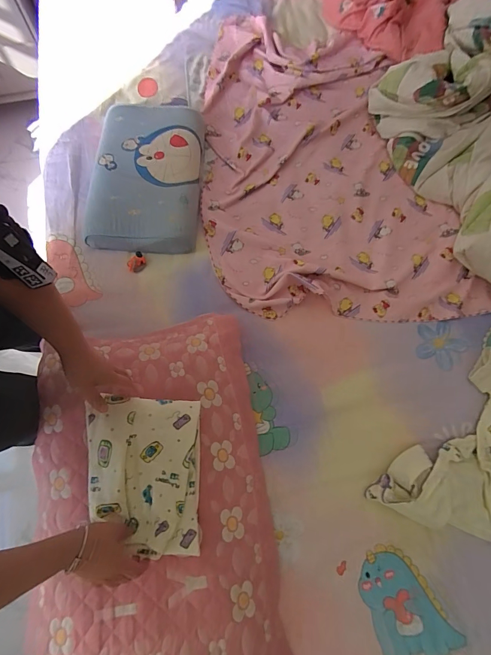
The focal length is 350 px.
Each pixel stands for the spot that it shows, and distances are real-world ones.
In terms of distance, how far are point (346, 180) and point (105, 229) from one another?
637 mm

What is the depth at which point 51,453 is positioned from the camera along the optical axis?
0.619 metres

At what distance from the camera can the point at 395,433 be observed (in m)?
0.750

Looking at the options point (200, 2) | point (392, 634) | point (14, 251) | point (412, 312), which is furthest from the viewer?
point (200, 2)

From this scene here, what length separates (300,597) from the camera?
0.639 meters

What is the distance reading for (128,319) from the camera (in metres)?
0.799

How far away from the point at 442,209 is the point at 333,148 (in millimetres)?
331

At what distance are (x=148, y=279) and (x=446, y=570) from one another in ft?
2.879

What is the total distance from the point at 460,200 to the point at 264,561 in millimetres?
949

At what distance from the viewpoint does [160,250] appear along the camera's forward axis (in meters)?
0.847

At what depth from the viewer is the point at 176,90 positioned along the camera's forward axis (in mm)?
1039

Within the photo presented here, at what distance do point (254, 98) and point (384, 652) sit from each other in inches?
52.68

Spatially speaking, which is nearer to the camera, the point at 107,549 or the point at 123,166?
the point at 107,549

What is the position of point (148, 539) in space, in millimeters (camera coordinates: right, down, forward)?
(-160, 346, 542)

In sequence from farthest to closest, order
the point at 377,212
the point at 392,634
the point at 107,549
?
the point at 377,212
the point at 392,634
the point at 107,549

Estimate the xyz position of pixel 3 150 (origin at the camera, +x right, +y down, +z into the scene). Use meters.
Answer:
(-1.109, -0.806, 1.555)

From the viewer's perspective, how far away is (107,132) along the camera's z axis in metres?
0.892

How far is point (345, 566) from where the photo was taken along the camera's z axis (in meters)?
0.674

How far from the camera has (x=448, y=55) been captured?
0.986m

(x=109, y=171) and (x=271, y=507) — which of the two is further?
(x=109, y=171)

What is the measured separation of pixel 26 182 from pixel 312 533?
168.2cm

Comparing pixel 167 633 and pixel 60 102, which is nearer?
pixel 167 633

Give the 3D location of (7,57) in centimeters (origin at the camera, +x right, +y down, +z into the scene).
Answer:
(-90.2, -101.5, 129.7)
